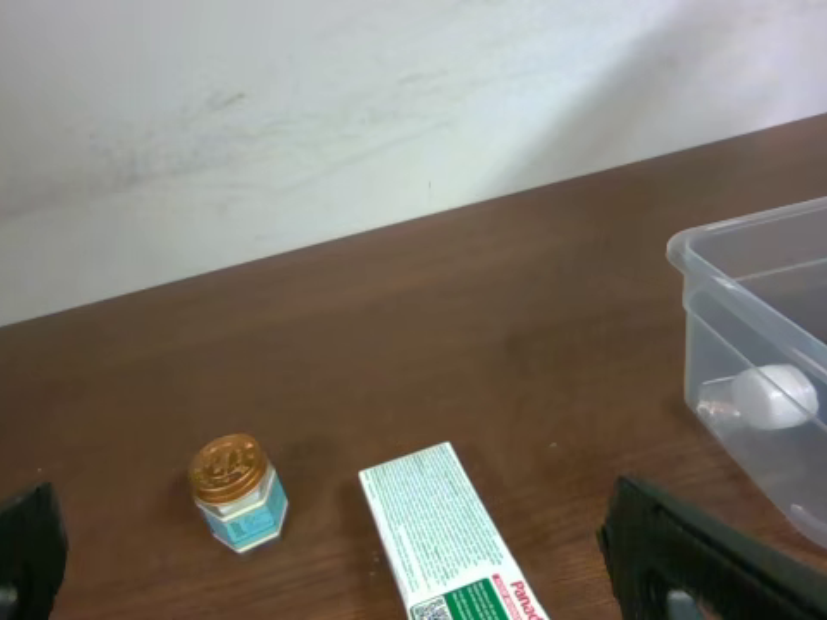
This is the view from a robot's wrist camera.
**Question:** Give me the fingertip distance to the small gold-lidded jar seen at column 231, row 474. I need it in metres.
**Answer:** Close to 0.197 m.

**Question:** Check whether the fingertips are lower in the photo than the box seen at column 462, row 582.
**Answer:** No.

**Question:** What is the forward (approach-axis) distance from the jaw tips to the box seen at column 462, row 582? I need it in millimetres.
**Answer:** Approx. 80 mm.

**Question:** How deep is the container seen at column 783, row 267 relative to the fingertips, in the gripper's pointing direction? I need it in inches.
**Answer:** About 7.5 in.

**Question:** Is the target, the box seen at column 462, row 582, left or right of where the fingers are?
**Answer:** My answer: right.

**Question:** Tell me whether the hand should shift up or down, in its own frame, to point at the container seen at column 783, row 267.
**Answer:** In the gripper frame, the vertical direction toward the container seen at column 783, row 267 is down.

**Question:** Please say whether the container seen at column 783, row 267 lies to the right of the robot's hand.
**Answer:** yes

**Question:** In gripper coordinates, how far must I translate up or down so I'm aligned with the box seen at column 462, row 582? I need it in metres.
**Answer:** The gripper's vertical error to the box seen at column 462, row 582, expressed in its own frame, is 0.122 m down.

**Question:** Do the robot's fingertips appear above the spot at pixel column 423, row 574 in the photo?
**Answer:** Yes.

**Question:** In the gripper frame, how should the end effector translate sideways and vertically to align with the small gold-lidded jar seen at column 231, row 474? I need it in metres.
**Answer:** Move the gripper 0.053 m to the left and 0.124 m down.

